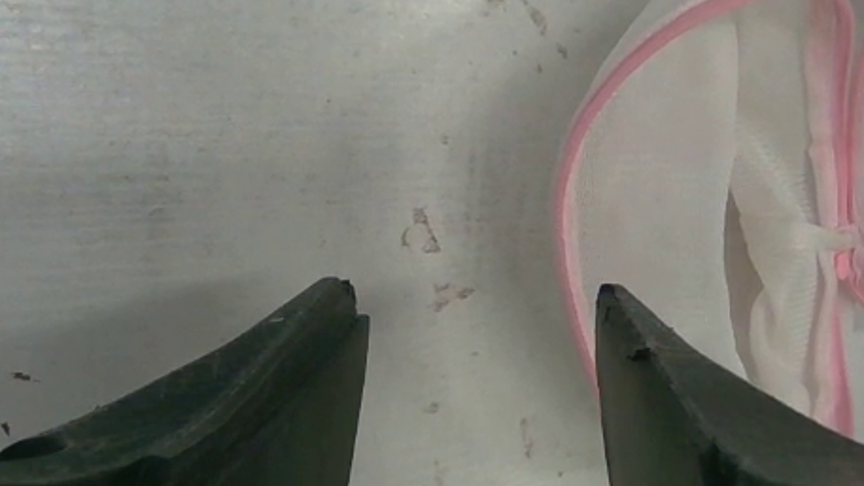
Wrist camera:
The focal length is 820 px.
| fingertips to the laundry bag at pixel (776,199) | 165 mm |
